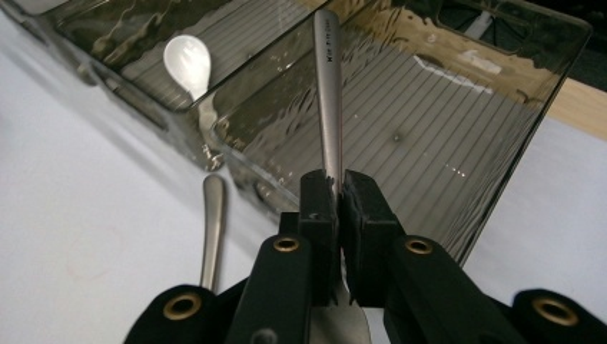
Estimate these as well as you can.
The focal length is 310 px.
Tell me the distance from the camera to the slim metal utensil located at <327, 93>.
11.2 centimetres
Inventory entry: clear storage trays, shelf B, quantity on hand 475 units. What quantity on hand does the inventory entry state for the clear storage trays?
The inventory entry states a quantity on hand of 475 units.
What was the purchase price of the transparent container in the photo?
The purchase price of the container cannot be determined from the photo.
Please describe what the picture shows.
The picture shows a black gripper holding a metal utensil in front of transparent, smoke-tinted containers, with a white spoon and another metal handle nearby on a white surface.
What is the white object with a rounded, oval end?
The white object with the oval end is a spoon.
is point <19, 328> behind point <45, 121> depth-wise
no
